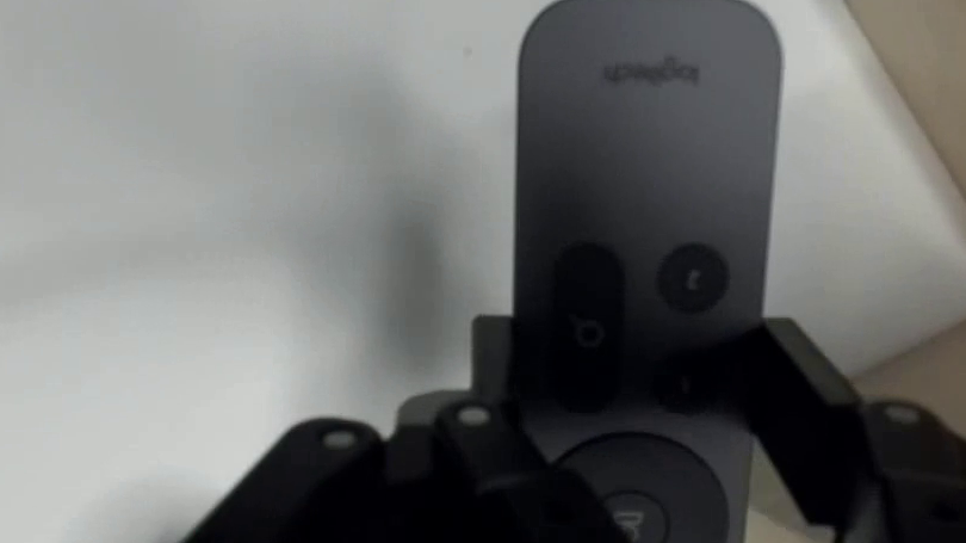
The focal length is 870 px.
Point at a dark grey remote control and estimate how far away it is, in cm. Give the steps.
Location: (650, 68)
Endpoints: (514, 279), (763, 286)
Apparent span = sqrt((763 - 514)^2 + (286 - 279)^2) = 249 px
Actual span ≈ 4.6 cm
Distance = focal length * actual span / apparent span = 870 * 4.6 / 249 = 16.1 cm
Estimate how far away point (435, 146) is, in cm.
28.0
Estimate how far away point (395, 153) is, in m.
0.278
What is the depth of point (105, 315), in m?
0.266
